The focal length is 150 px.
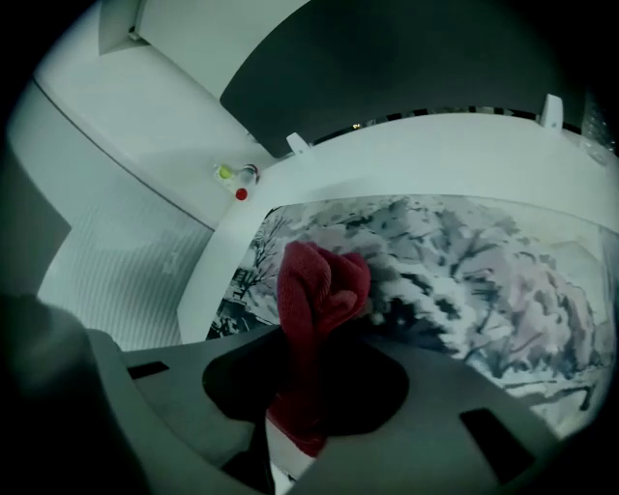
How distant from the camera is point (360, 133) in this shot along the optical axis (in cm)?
23.8

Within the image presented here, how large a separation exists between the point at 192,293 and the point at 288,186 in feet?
1.270

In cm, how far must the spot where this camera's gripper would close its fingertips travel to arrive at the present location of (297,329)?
2.2

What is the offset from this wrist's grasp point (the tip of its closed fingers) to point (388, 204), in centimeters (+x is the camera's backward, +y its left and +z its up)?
(-2.6, -8.5, 9.8)

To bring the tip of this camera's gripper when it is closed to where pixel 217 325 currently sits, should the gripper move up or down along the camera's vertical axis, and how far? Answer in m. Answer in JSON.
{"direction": "down", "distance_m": 0.068}

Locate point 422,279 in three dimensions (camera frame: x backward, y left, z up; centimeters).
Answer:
(-8.7, -7.9, -2.1)

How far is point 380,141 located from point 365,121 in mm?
78

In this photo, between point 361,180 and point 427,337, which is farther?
point 361,180

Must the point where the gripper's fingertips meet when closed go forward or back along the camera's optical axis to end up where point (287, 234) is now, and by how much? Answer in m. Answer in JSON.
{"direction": "forward", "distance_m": 0.094}

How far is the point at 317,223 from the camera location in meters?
0.177

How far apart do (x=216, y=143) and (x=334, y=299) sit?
693mm

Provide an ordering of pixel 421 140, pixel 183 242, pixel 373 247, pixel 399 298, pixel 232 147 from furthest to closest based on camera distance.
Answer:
pixel 232 147, pixel 183 242, pixel 421 140, pixel 373 247, pixel 399 298

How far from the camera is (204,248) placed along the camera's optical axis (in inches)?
19.44

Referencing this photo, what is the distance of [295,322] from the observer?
0.279 feet

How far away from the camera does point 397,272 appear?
10.0 centimetres

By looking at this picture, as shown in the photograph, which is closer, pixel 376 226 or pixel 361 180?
pixel 376 226

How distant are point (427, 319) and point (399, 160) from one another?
0.179 metres

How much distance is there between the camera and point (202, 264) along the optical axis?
400 millimetres

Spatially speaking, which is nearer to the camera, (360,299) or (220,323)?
(360,299)

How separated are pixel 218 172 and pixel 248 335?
1.790 ft

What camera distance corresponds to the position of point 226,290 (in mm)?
227

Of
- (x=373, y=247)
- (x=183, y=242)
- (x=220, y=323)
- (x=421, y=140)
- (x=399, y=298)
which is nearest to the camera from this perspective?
(x=399, y=298)

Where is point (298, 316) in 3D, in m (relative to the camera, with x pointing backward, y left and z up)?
(-0.085, 0.007, -0.041)

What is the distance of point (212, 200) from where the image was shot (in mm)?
484

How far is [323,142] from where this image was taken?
309 millimetres

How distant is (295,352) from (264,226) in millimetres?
213

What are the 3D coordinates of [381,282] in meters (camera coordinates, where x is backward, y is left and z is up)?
(-0.104, -0.055, -0.025)
